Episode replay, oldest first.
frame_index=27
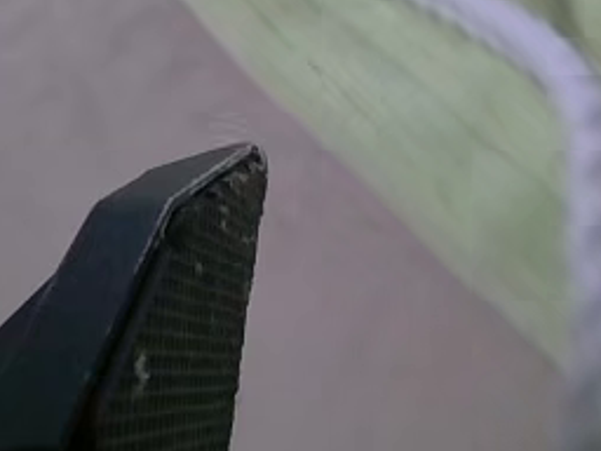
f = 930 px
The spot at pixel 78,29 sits 9.8 inches from the camera.
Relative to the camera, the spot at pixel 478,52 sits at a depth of 7.6 inches.
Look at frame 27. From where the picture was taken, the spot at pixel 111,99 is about 9.2 inches away.
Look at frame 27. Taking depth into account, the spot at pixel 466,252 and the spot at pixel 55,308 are 4.5 inches apart.
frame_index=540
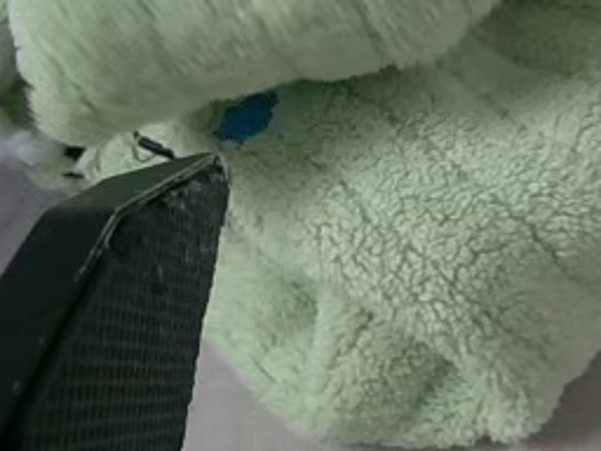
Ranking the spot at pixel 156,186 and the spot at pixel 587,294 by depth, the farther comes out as the spot at pixel 587,294.
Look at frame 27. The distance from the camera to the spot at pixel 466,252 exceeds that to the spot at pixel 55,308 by 4.1 inches.
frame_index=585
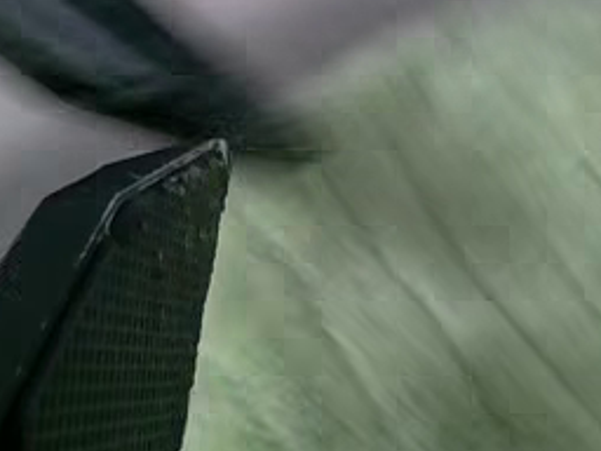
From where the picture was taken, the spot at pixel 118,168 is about 3.5 inches away.
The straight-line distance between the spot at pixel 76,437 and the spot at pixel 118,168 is 1.1 inches.
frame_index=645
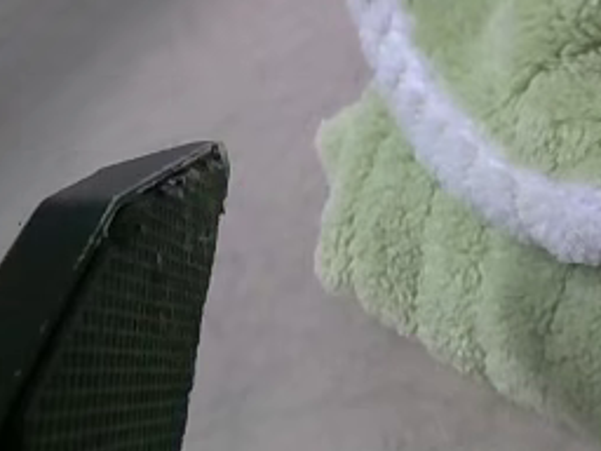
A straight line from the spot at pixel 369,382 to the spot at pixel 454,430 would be 0.7 inches long.
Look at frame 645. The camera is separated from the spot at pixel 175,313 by 3.5 inches.
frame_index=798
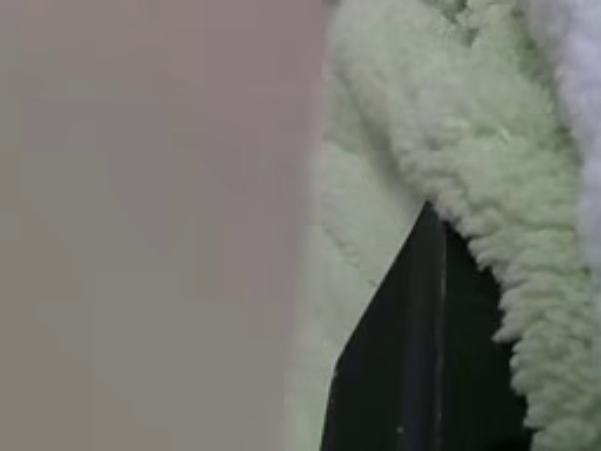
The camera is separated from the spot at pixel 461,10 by 3.4 inches.
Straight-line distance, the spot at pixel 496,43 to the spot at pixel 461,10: 0.4 inches.
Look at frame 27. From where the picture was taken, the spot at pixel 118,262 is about 2.9 inches away.
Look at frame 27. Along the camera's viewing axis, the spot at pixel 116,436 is 2.6 inches out.
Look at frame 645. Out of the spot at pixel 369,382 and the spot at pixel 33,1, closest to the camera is the spot at pixel 369,382.
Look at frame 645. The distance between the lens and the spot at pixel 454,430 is 6.0 inches.
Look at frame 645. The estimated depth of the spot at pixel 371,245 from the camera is 6.0 inches.
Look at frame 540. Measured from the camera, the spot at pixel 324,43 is 4.7 inches away.
